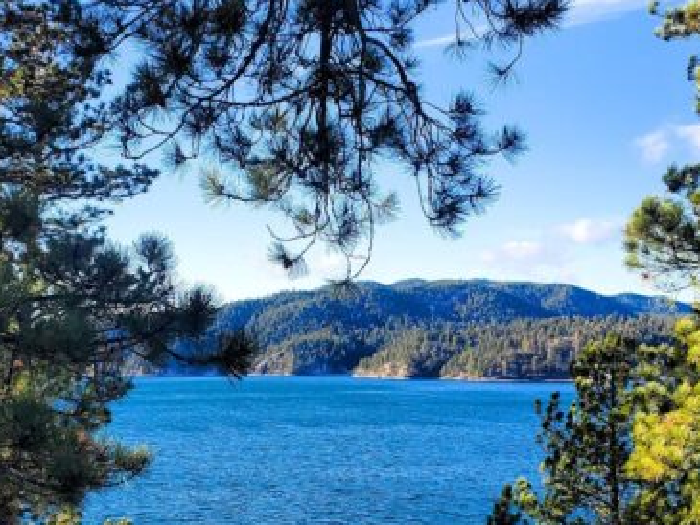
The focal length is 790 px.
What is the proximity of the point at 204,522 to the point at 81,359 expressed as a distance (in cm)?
2675

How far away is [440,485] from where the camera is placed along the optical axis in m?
37.7

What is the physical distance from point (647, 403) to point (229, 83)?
895cm

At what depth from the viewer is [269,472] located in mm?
41539

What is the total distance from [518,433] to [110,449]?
53.6 meters

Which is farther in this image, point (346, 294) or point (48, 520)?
point (48, 520)

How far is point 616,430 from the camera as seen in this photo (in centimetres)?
1154

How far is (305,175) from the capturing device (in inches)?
129

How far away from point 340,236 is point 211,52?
3.29 ft

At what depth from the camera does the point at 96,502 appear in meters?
32.3

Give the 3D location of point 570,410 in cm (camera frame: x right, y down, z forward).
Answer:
(316, 214, 1170)

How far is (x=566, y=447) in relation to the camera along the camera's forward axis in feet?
39.1

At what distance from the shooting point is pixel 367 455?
48341mm

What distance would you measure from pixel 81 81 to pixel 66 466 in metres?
2.13

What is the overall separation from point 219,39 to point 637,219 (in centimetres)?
461

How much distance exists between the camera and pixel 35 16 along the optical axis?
519cm

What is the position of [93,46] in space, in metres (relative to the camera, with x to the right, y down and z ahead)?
(-0.94, -0.79, 2.81)

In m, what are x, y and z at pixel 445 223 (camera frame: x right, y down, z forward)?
(0.41, -0.17, 3.43)

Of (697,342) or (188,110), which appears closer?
(188,110)

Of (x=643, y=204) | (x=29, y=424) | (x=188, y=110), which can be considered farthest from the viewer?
(x=643, y=204)

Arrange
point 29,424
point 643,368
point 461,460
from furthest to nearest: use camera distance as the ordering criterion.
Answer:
point 461,460, point 643,368, point 29,424

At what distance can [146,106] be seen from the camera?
2.98 meters

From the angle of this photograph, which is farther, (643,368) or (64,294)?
(643,368)
